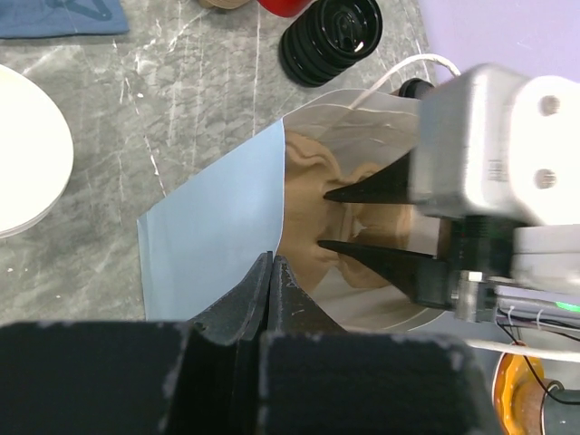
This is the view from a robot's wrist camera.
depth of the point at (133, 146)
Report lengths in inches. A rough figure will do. Around 15 inches
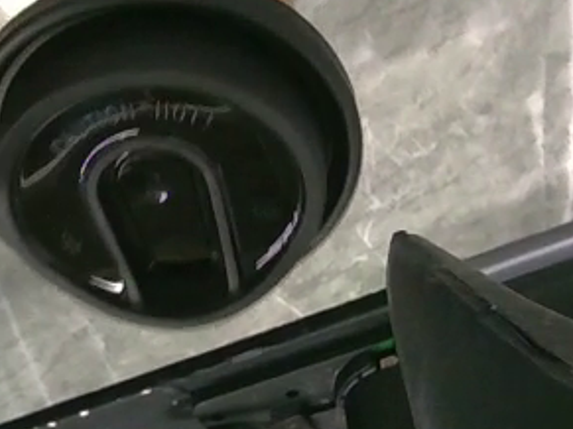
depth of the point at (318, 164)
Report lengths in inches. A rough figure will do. Around 6 inches
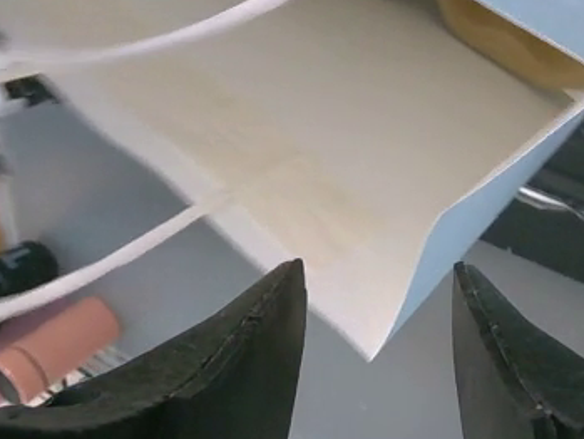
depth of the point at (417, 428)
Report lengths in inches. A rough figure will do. Around 24 inches
